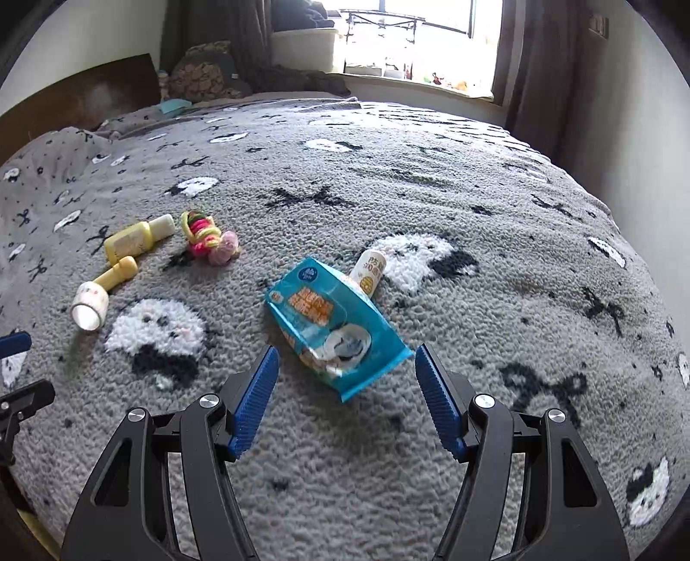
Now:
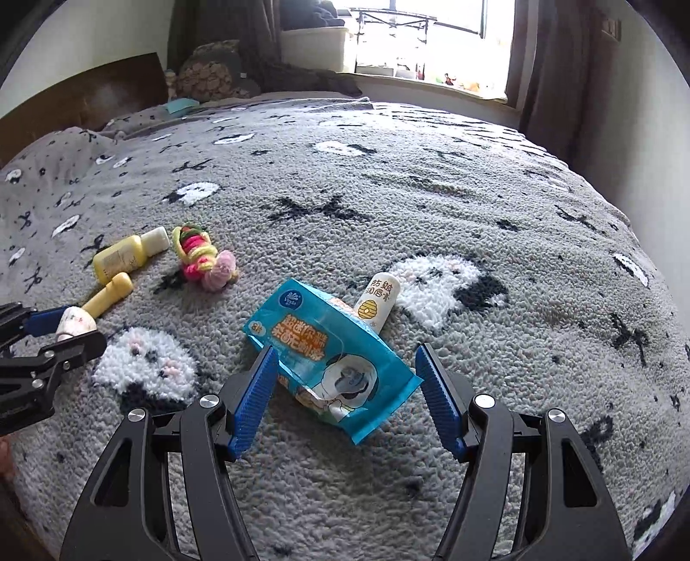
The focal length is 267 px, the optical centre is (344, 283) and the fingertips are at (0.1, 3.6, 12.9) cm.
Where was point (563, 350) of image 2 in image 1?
[532, 313]
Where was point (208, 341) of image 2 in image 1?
[215, 304]
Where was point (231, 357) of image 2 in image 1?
[236, 316]
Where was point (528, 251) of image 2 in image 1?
[500, 231]
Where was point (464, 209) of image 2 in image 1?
[441, 197]
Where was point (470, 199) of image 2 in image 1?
[448, 188]
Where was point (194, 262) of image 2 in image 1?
[201, 240]
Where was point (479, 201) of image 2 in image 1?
[456, 190]
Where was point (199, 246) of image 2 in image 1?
[205, 227]
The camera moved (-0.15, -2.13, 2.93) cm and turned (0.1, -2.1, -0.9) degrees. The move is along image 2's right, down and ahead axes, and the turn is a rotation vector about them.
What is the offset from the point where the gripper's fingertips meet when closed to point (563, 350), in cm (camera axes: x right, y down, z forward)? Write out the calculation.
Match in image 1: (532, 313)
Lens distortion: too large to triangulate
Depth ≈ 13.8 cm
Right of the camera ≈ 15.7 cm
Down from the camera ≈ 4.8 cm
From the fingertips = (right, down, depth) − fingertips = (15.7, 4.8, 13.8) − (0.1, 3.6, 12.9) = (15.6, 1.2, 0.9) cm
If I closed now, would that point be between the fingertips? no
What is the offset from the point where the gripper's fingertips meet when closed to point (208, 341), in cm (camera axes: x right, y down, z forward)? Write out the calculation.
Match in image 1: (215, 304)
Lens distortion: too large to triangulate
Depth ≈ 14.5 cm
Right of the camera ≈ -8.3 cm
Down from the camera ≈ 3.5 cm
From the fingertips = (right, down, depth) − fingertips = (-8.3, 3.5, 14.5) − (0.1, 3.6, 12.9) = (-8.4, -0.1, 1.6) cm
If I closed now, would that point be between the fingertips? no
